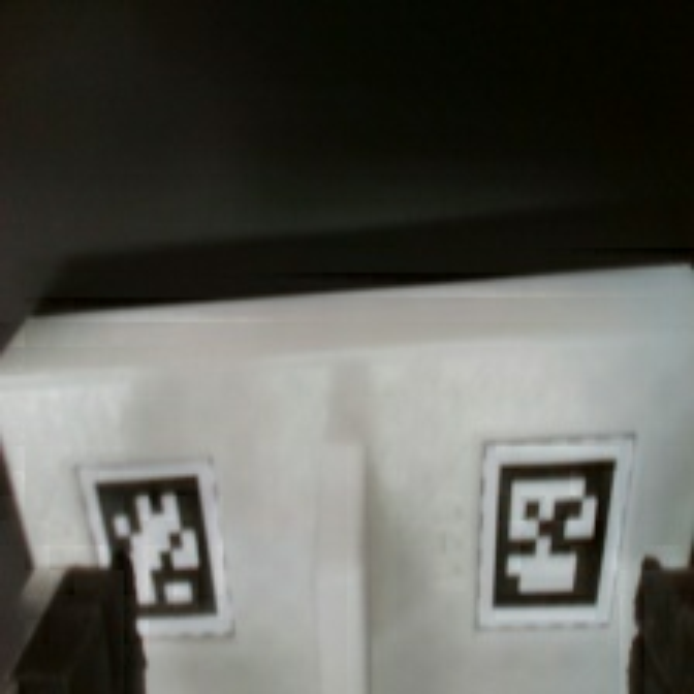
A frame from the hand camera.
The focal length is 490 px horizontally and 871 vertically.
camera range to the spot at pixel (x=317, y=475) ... 89 mm
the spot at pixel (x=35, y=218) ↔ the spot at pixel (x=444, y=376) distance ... 77 mm
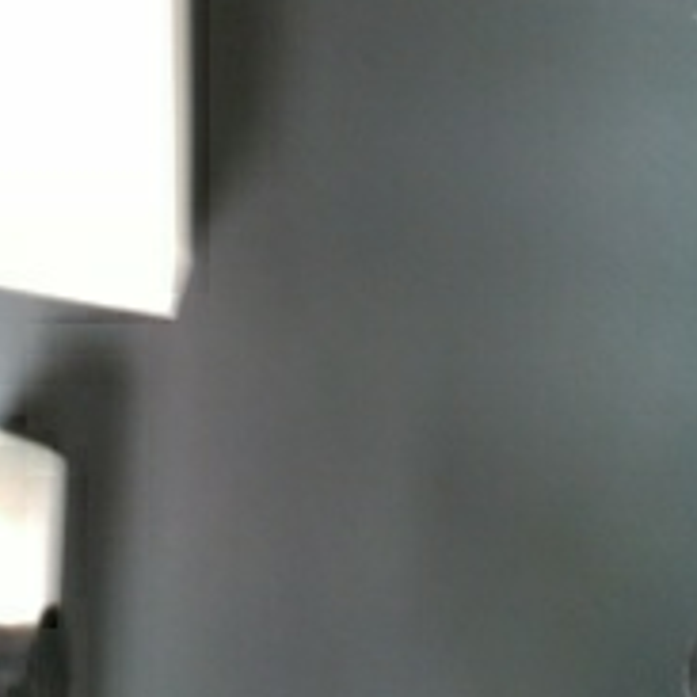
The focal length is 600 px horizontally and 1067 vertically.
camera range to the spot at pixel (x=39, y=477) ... 174 mm
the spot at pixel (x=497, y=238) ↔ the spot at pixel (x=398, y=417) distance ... 44 mm
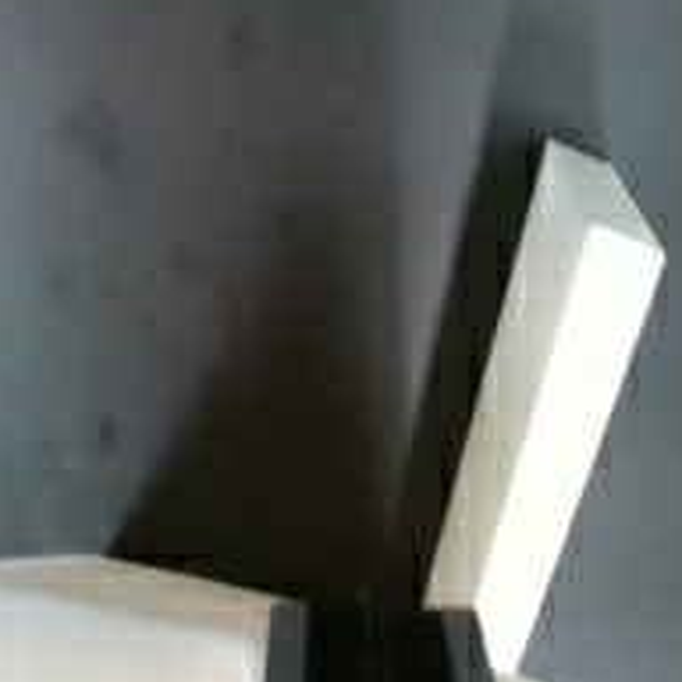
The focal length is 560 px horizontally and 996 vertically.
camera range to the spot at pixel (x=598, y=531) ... 214 mm
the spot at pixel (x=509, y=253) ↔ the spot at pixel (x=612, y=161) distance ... 32 mm
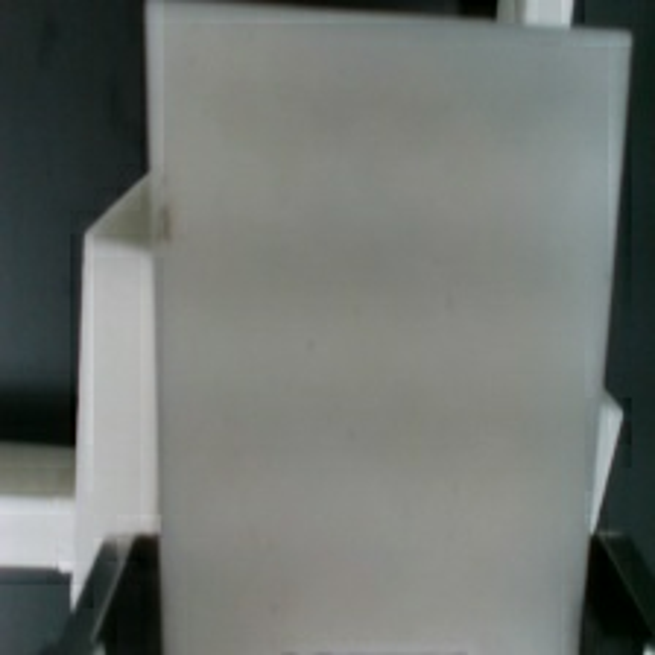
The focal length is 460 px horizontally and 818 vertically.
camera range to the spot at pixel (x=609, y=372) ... 257 mm
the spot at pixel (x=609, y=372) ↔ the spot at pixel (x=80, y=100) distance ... 282 mm
